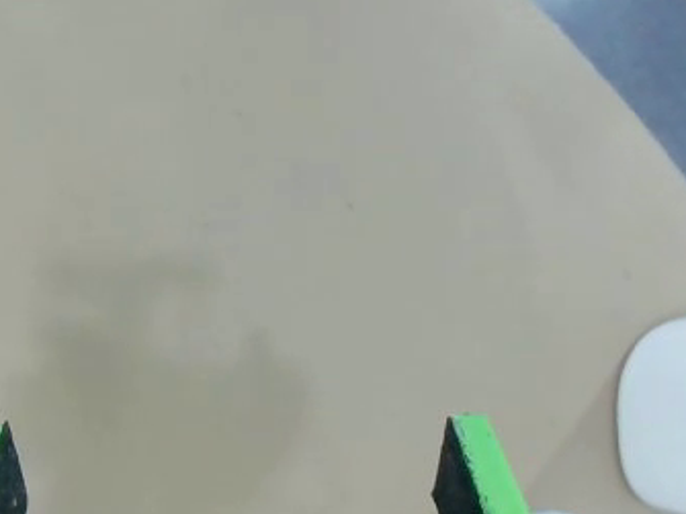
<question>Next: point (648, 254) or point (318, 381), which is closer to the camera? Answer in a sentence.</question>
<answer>Of the two, point (648, 254) and point (318, 381), the one nearest the camera is point (318, 381).</answer>
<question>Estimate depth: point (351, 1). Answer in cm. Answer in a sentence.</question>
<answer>The distance between the lens and point (351, 1) is 45.5cm.</answer>
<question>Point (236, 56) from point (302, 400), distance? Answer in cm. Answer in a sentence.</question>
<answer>Point (236, 56) and point (302, 400) are 20.6cm apart.</answer>
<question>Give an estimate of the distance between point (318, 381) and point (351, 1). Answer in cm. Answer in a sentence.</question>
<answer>Point (351, 1) lies at a distance from point (318, 381) of about 23.7cm.</answer>
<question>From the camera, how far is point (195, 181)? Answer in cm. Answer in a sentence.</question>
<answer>In this image, the depth of point (195, 181) is roughly 41.6cm.</answer>
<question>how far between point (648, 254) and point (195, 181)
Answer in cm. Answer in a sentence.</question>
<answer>The estimated distance from point (195, 181) to point (648, 254) is 31.4cm.</answer>
